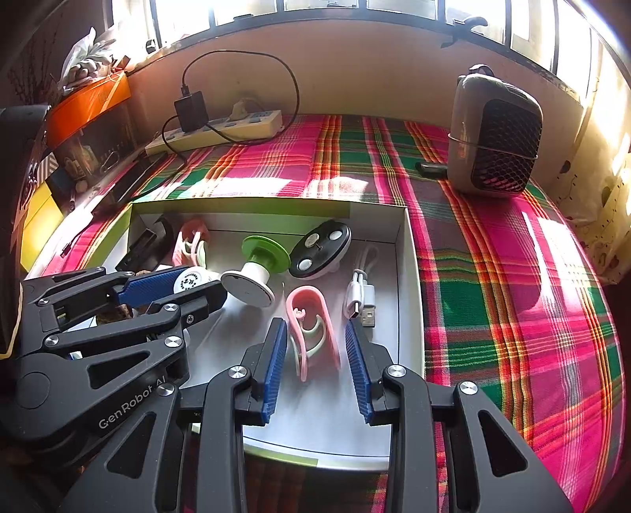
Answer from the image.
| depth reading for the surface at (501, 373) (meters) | 0.107 |
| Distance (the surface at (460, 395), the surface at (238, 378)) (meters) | 0.075 |
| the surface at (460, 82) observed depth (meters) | 0.149 |
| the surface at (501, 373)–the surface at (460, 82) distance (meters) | 0.246 |
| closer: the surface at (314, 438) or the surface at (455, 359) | surface at (314, 438) |
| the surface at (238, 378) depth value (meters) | 0.074 |
